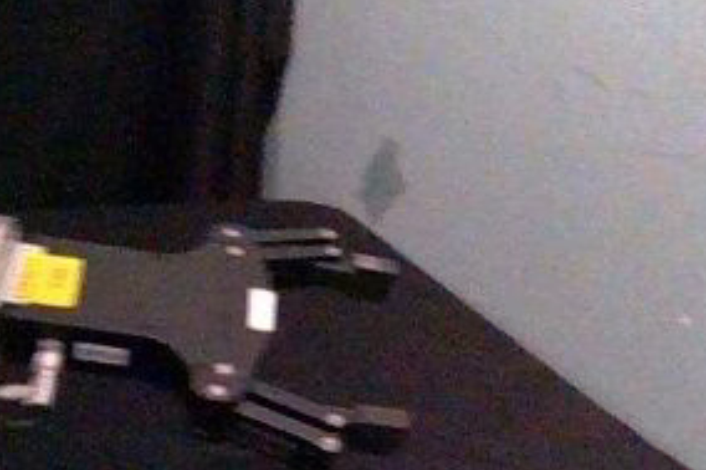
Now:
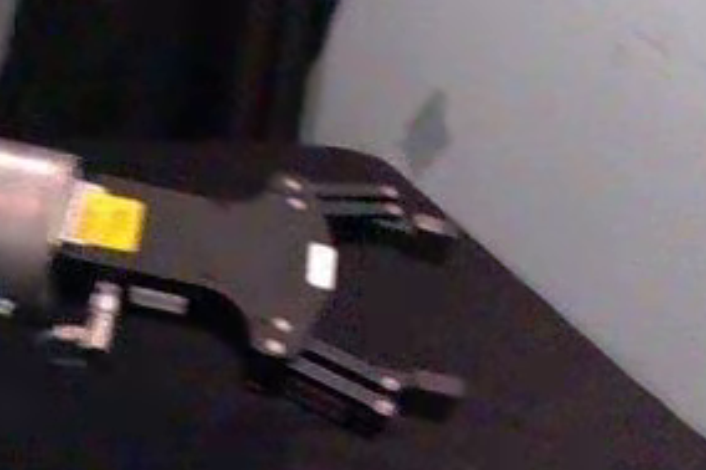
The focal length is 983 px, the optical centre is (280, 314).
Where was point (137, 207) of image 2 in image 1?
[77, 264]
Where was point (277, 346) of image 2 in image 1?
[219, 391]
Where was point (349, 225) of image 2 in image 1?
[289, 268]
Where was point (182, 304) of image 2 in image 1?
[125, 356]
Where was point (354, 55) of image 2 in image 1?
[306, 109]
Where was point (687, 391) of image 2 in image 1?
[650, 411]
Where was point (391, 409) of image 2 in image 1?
[337, 445]
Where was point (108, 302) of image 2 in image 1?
[51, 359]
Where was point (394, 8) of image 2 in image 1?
[340, 60]
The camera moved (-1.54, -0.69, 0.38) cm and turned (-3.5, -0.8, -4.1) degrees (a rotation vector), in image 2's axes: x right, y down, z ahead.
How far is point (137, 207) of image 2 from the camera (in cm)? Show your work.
Match in image 1: (77, 264)
Lens distortion: small
Without the rotation = (77, 264) rotated by (3.5, 0.8, 4.1) degrees = (96, 190)
Shift in x = 96 − 137 = -41 px
Pixels from centre = 96 − 280 = -184 px
Depth = (focal length × move right − pixels from centre × move ahead) ÷ shift = (983 × (-1.54) − (-184) × 0.38) ÷ (-41) = (-1513.82 − (-69.92)) ÷ (-41) = -1443.9 ÷ (-41) = 35.2 cm
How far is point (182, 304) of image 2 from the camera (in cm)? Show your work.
Match in image 1: (125, 356)
Lens distortion: small
Without the rotation = (125, 356) rotated by (3.5, 0.8, 4.1) degrees = (139, 285)
Shift in x = 139 − 182 = -43 px
Pixels from centre = 139 − 280 = -141 px
Depth = (focal length × move right − pixels from centre × move ahead) ÷ shift = (983 × (-1.54) − (-141) × 0.38) ÷ (-43) = (-1513.82 − (-53.58)) ÷ (-43) = -1460.24 ÷ (-43) = 34.0 cm
